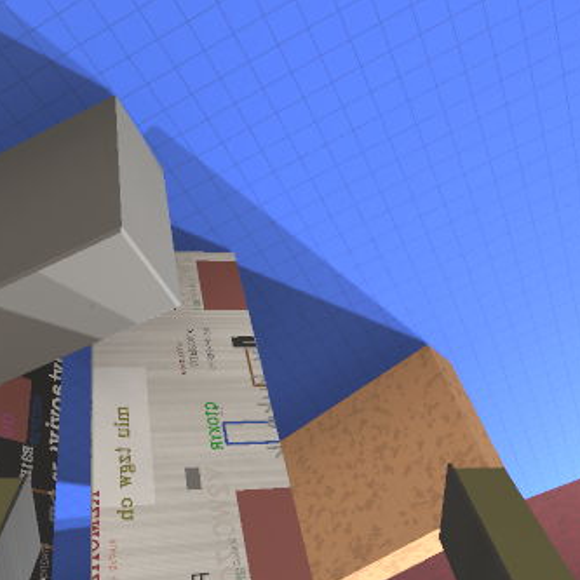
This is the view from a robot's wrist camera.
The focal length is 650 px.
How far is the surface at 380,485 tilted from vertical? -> 0°
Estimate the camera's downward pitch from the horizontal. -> 45°
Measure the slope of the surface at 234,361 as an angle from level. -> 90°
